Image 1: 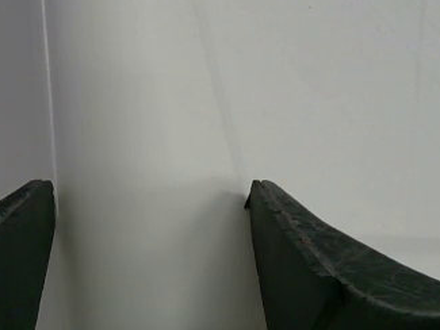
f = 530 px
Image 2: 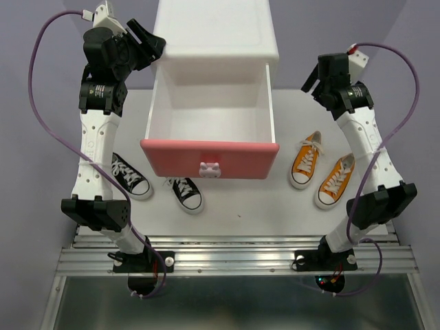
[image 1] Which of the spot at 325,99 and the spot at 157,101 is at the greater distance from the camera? The spot at 325,99.
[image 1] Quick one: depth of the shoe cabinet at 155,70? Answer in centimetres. The camera is 15.5 cm from the shoe cabinet at 155,70.
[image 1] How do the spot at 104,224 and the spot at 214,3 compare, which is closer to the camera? The spot at 104,224 sits closer.
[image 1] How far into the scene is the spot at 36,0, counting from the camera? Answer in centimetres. About 17.0 cm.
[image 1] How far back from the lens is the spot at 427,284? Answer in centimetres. I'd estimate 8.0 cm.
